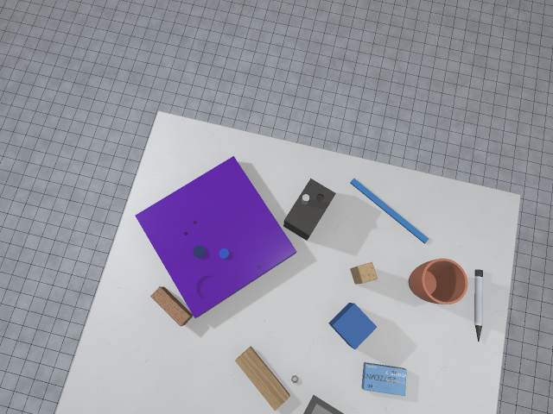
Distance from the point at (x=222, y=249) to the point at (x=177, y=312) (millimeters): 112
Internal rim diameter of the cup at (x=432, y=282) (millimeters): 55
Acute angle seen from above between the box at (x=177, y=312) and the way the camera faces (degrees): 48
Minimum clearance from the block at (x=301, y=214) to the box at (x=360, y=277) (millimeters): 80
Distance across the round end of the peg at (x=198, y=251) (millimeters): 18
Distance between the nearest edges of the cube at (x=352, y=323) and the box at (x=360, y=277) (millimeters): 30
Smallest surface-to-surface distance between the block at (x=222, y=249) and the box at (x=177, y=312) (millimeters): 4
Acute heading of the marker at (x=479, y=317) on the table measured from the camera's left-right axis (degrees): 83
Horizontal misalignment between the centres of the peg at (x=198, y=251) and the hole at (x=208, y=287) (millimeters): 55
